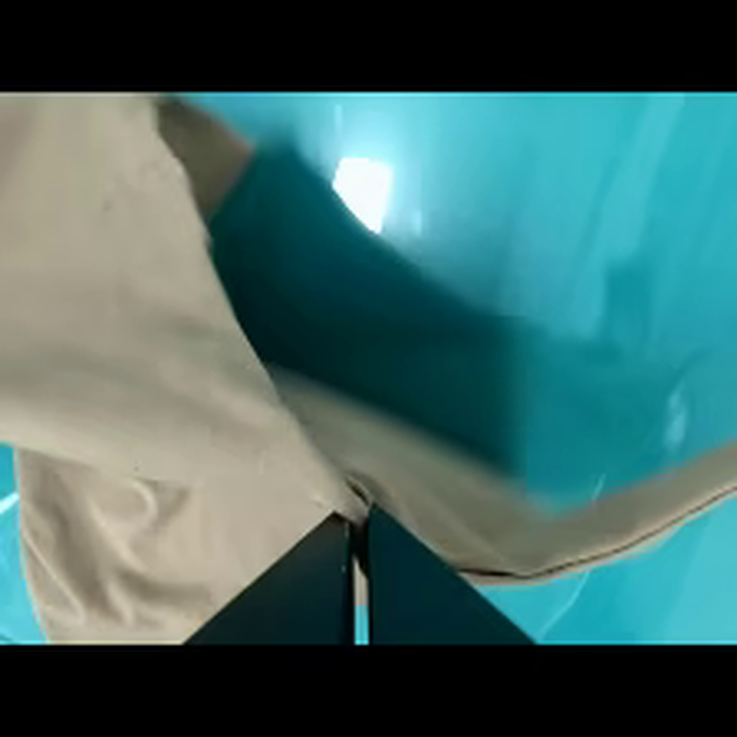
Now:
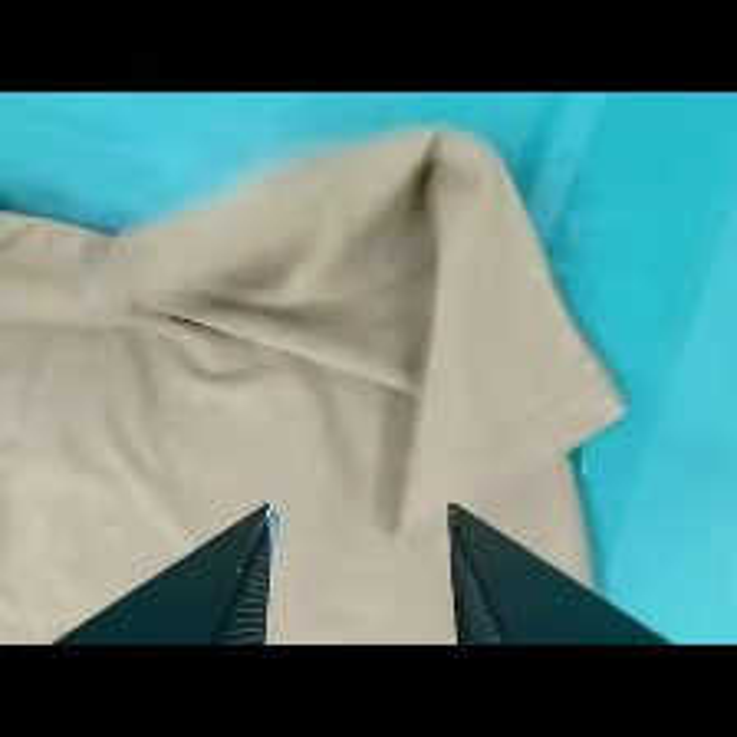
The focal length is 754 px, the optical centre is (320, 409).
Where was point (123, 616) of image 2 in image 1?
on the gripper
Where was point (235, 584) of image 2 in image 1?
on the gripper
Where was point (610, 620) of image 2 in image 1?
on the gripper
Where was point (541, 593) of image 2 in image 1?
on the gripper
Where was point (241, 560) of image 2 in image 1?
on the gripper
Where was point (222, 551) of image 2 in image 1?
on the gripper
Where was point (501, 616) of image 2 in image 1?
on the gripper
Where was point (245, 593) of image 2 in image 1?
on the gripper
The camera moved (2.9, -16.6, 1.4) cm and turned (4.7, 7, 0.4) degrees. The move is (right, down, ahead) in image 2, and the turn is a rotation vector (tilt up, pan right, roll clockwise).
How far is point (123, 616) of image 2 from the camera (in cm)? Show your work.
Same point in image 1: it moves with the camera, so can't triangulate
Depth by eye ≈ 11.3 cm
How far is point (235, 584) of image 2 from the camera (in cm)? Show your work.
Same point in image 1: it moves with the camera, so can't triangulate
Depth by eye ≈ 13.0 cm
